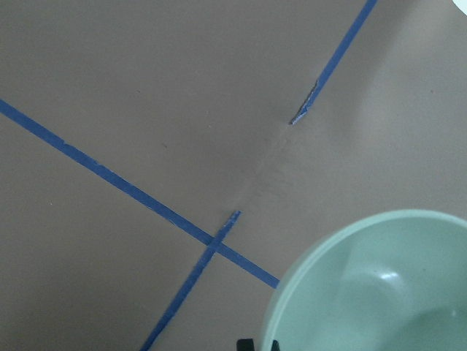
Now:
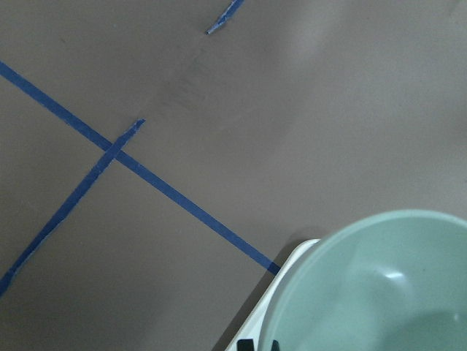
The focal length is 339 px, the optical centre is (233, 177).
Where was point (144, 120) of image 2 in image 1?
[240, 212]
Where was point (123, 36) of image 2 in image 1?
[217, 135]
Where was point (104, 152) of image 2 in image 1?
[206, 246]
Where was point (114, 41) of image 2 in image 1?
[210, 140]
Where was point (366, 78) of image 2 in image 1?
[437, 149]
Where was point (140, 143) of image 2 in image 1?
[238, 234]
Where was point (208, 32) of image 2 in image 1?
[292, 123]
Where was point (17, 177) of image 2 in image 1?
[130, 279]
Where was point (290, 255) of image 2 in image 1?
hidden
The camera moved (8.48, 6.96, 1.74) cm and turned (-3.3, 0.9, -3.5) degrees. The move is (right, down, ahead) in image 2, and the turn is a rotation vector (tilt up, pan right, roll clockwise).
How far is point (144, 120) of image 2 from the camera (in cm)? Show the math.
In image 1: (240, 212)
Lens distortion: small
With the camera's turn undone = (240, 212) rotated by (3.3, -0.9, 3.5) degrees = (233, 193)
Disparity in x = 233 − 144 = 89 px
Pixels from centre = 233 − 233 = 0 px
Depth = (focal length × move right − pixels from centre × move ahead) / disparity = (339 × 8.48 − 0 × 1.74) / 89 = (2874.72 − 0) / 89 = 2874.72 / 89 = 32.3 cm
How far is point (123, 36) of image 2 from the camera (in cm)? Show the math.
In image 1: (217, 135)
Lens distortion: small
With the camera's turn undone = (217, 135) rotated by (3.3, -0.9, 3.5) degrees = (215, 114)
Disparity in x = 215 − 123 = 92 px
Pixels from centre = 215 − 233 = -18 px
Depth = (focal length × move right − pixels from centre × move ahead) / disparity = (339 × 8.48 − (-18) × 1.74) / 92 = (2874.72 − (-31.32)) / 92 = 2906.04 / 92 = 31.6 cm
